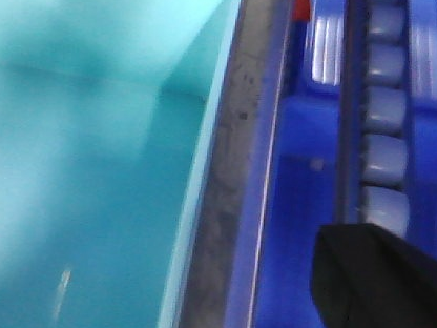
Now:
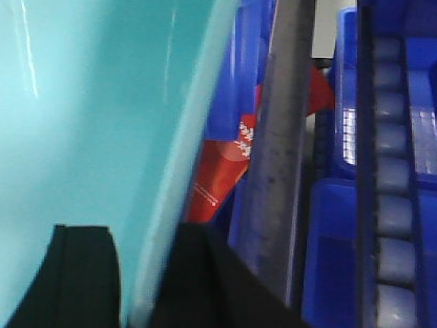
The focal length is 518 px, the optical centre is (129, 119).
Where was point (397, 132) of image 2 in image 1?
[393, 56]
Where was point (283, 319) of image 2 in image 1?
on the gripper
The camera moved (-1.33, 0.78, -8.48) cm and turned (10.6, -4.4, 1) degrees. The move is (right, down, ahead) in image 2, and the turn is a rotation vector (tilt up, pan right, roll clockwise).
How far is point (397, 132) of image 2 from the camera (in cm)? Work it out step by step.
Match in image 1: (393, 56)
Lens distortion: small
With the camera's turn undone = (393, 56) rotated by (-10.6, 4.4, -1) degrees = (443, 146)
Parallax in x = 443 - 397 = 46 px
Pixels from centre = 443 - 129 = 314 px
Depth = (focal length * move right - pixels from centre * move ahead) / parallax = (518 * (-1.33) - 314 * (-8.48)) / 46 = (-688.94 - (-2662.72)) / 46 = 1973.78 / 46 = 42.9 cm
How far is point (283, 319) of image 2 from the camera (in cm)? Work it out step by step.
Match in image 1: it moves with the camera, so can't triangulate
Depth ~ 7.8 cm
